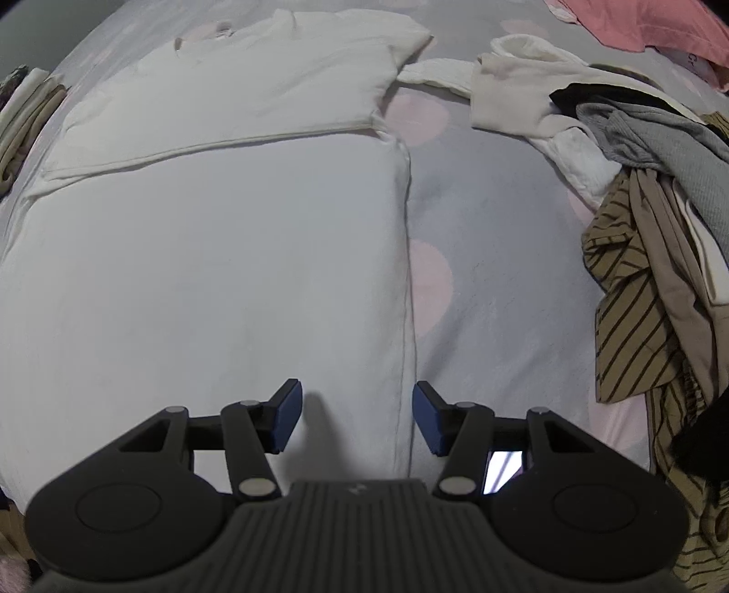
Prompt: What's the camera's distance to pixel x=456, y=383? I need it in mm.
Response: 175 mm from the camera.

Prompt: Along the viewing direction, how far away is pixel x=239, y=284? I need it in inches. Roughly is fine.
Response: About 8 in from the camera.

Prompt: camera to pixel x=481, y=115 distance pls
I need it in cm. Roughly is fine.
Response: 23 cm from the camera.

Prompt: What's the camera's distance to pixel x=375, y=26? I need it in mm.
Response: 298 mm or so.

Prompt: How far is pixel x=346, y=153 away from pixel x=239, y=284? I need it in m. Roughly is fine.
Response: 0.12 m

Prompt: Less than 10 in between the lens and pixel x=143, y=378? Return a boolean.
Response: True

